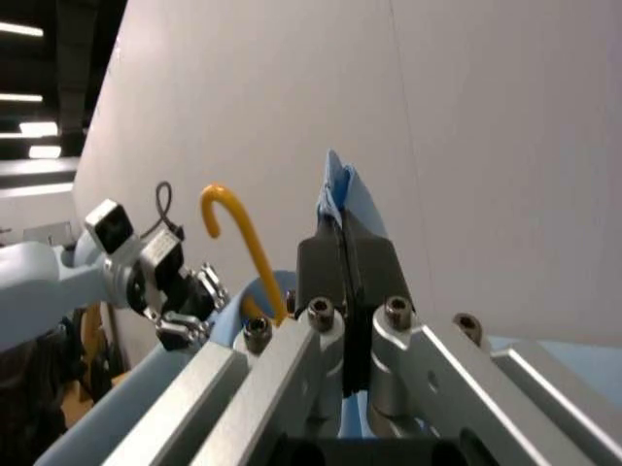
**Question:** How far away from the viewer does the spot at pixel 151,273 sit?
A: 279.2cm
B: 39.8cm
C: 76.2cm
D: 145.8cm
**Answer:** B: 39.8cm

**Question:** Which object has the greater depth, the spot at pixel 431,311 or the spot at pixel 155,296?
A: the spot at pixel 431,311
B: the spot at pixel 155,296
**Answer:** A: the spot at pixel 431,311

**Question:** Going by depth from the camera, is the spot at pixel 141,264 the nearer one relative to the spot at pixel 420,304?
A: Yes
B: No
**Answer:** A: Yes

**Question:** How far are the spot at pixel 151,273 and the spot at pixel 141,264 from each other?
A: 0.7cm
B: 3.0cm
C: 1.5cm
D: 6.2cm
**Answer:** B: 3.0cm

**Question:** Depth estimate for the spot at pixel 124,257, please.
A: 43.1cm
B: 28.9cm
C: 19.4cm
**Answer:** A: 43.1cm

**Question:** what is distance between the spot at pixel 420,304 and the spot at pixel 124,257
A: 98.4cm
B: 54.2cm
**Answer:** B: 54.2cm

**Question:** Compute the norm of the vector from the spot at pixel 431,311 to the spot at pixel 155,296.
A: 50.8cm
B: 236.4cm
C: 509.9cm
D: 109.6cm
**Answer:** A: 50.8cm

